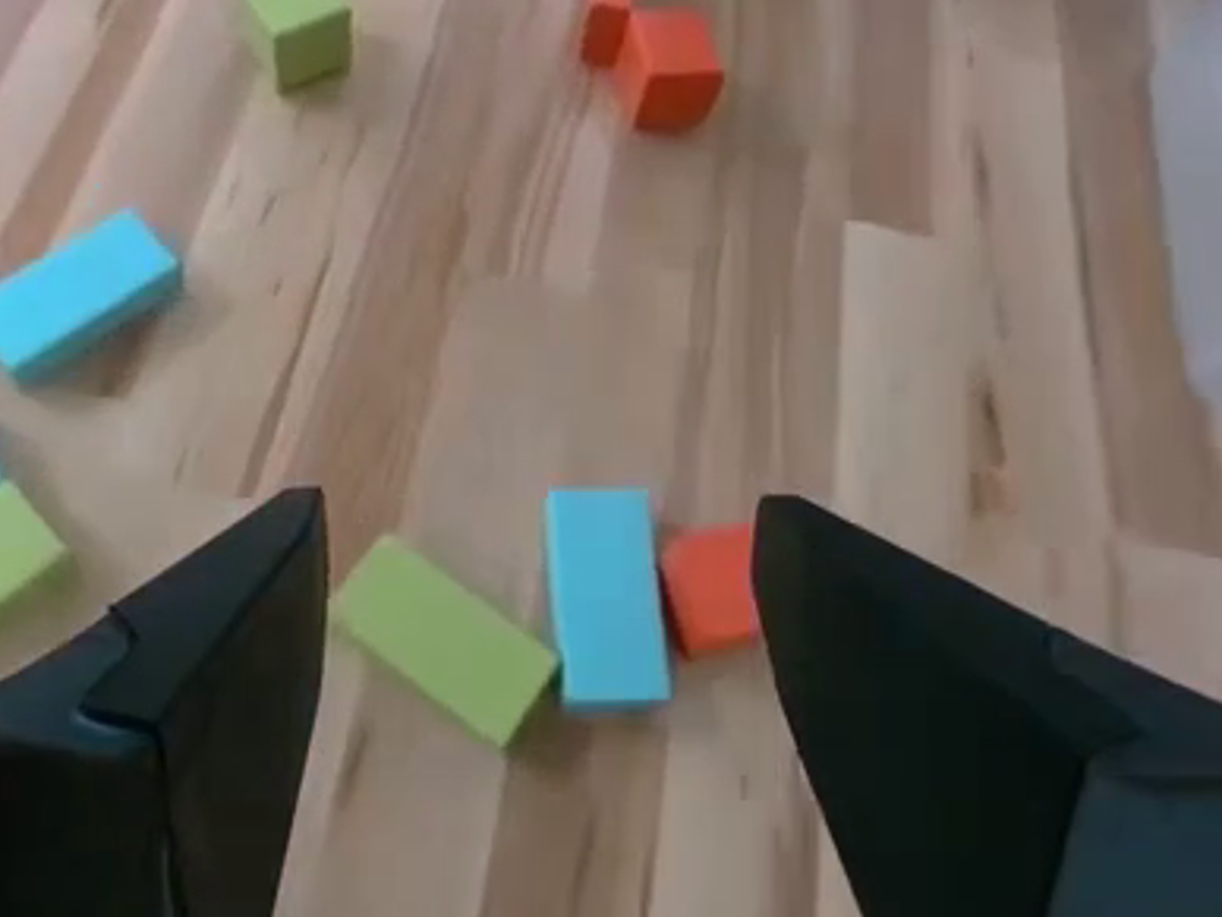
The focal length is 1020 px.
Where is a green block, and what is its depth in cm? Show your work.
Pixel: (445, 641)
Endpoints: (350, 572), (530, 704)
Size in pixels = sqrt((530 - 350)^2 + (704 - 572)^2) = 223 px
Real size: about 6.1 cm
Depth = focal length * real size / size in pixels = 1020 * 6.1 / 223 = 27.9 cm
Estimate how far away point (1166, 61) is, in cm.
41.7
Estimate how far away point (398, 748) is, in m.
0.280
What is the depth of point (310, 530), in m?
0.096
